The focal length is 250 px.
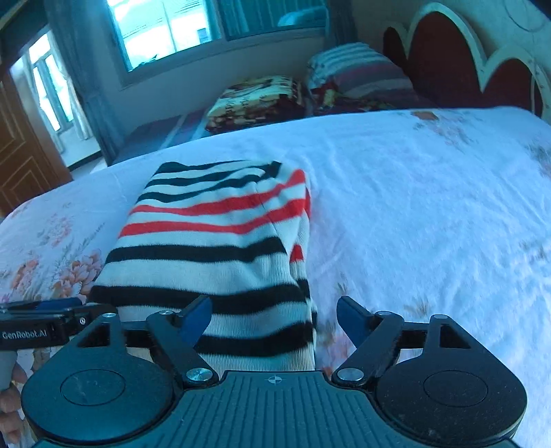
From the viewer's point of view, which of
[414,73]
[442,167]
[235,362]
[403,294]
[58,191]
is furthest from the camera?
[414,73]

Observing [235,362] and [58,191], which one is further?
[58,191]

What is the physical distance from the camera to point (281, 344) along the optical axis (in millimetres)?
154

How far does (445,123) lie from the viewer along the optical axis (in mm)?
405

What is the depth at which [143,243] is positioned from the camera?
0.226 meters

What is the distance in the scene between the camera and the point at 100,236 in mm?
348

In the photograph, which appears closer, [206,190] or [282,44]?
[206,190]

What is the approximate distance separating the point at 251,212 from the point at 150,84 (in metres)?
1.946

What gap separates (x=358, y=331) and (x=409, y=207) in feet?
0.721

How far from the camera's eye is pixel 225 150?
449mm

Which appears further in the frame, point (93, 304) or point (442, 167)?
point (442, 167)

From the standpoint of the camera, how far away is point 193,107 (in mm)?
1691

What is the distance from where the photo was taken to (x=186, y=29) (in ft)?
4.780

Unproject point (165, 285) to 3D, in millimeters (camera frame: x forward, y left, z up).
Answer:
(190, 85, -37)

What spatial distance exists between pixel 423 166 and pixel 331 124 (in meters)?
0.211

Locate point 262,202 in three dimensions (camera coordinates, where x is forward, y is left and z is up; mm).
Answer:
(249, 10, 35)

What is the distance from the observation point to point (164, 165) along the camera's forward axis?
1.211 ft

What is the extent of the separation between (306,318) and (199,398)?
12.1cm

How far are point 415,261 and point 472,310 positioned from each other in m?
0.076

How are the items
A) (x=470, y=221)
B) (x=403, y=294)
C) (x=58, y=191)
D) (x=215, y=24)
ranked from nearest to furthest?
1. (x=403, y=294)
2. (x=470, y=221)
3. (x=58, y=191)
4. (x=215, y=24)

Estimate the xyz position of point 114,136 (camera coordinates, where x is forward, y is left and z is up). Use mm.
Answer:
(1656, 1269, 819)

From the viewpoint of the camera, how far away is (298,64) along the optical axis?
153.4 cm

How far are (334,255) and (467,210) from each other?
0.184 meters
